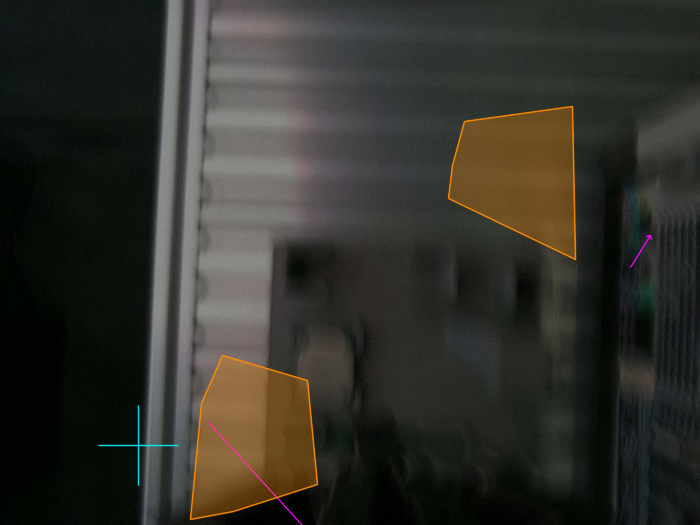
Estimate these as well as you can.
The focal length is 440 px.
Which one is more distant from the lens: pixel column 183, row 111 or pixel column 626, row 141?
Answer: pixel column 183, row 111
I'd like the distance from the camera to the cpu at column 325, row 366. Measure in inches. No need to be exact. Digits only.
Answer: 13
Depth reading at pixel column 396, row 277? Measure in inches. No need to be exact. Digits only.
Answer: 14
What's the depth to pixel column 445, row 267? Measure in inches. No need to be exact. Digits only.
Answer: 13
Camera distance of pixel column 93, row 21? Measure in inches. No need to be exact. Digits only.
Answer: 48
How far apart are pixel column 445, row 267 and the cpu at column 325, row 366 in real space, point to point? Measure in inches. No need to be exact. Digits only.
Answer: 5
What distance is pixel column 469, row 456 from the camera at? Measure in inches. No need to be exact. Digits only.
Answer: 13
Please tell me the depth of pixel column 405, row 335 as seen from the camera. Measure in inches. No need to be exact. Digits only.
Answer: 14
